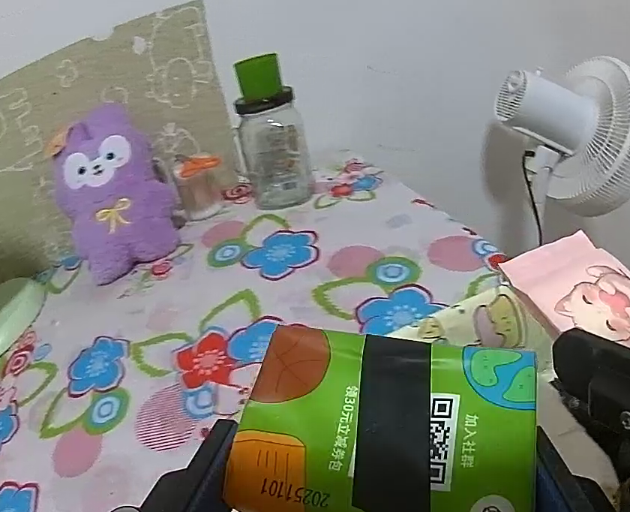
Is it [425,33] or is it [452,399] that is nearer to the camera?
[452,399]

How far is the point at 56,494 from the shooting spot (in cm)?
28.0

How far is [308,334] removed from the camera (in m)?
0.124

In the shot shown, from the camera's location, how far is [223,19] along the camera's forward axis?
1.879 feet

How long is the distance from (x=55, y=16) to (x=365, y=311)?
54.6 cm

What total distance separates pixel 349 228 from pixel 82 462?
0.351 metres

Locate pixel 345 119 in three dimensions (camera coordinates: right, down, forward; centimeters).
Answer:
(4.3, -21.3, 70.1)

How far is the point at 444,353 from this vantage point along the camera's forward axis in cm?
11.1

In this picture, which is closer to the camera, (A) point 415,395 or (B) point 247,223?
(A) point 415,395

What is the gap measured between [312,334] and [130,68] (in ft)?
1.880

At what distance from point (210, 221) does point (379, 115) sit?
0.325 metres

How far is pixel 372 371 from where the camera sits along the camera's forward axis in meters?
0.112

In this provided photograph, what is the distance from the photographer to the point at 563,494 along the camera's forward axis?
0.236 feet

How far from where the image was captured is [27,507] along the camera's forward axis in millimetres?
271

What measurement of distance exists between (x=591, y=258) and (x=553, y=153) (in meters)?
0.642

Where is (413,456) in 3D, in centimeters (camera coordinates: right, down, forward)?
(2.2, 4.5, 9.5)

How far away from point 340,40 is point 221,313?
1.480 feet

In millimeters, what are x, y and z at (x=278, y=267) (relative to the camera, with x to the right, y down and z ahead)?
(-37, 11, 464)

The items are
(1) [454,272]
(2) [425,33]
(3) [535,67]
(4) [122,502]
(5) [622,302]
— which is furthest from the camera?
(3) [535,67]

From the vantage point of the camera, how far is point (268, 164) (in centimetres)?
54.3

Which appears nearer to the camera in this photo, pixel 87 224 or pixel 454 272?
pixel 454 272

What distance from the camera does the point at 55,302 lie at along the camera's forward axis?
20.65 inches

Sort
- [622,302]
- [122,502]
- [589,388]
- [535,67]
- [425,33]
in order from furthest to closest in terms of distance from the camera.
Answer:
[535,67] > [425,33] > [122,502] > [622,302] > [589,388]
